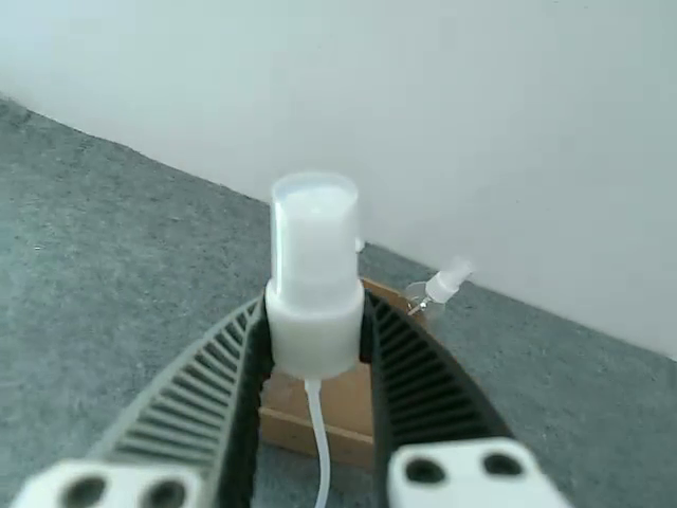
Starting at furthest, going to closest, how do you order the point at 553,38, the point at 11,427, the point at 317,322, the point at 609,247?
the point at 609,247, the point at 553,38, the point at 11,427, the point at 317,322

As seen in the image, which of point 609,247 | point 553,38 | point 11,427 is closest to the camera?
point 11,427

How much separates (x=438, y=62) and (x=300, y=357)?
1.484 ft

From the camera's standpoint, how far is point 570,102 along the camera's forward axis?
506 millimetres

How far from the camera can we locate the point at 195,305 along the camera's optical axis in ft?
1.513

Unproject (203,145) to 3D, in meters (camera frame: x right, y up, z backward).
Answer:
(-0.168, 0.139, -0.598)

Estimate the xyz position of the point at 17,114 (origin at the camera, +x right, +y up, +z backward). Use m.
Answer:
(-0.358, 0.158, -0.534)

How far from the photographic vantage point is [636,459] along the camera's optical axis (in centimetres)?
58.5

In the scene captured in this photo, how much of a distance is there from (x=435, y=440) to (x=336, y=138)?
1.688 ft

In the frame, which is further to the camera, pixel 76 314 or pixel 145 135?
pixel 145 135

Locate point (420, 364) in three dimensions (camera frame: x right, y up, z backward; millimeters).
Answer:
(18, -23, -103)

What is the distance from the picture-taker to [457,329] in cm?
58.6

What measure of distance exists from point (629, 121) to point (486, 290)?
27.2cm

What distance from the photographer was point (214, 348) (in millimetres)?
107

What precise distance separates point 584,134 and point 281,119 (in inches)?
13.41

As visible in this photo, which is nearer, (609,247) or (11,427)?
(11,427)

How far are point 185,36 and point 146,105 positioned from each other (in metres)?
0.104

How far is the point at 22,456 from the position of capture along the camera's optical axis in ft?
1.063

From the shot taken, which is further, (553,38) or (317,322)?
(553,38)

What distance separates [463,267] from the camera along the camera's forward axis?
22.24 inches

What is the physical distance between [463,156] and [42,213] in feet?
1.478

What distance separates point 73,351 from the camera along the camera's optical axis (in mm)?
384

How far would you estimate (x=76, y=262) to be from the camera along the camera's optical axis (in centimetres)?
43.7
